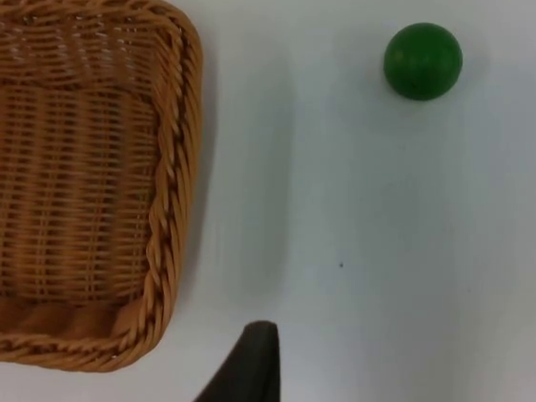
Input: Can you see a small green ball? (yes/no)
Output: yes
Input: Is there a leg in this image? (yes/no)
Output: no
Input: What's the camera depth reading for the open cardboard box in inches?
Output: I can't find the open cardboard box in this picture.
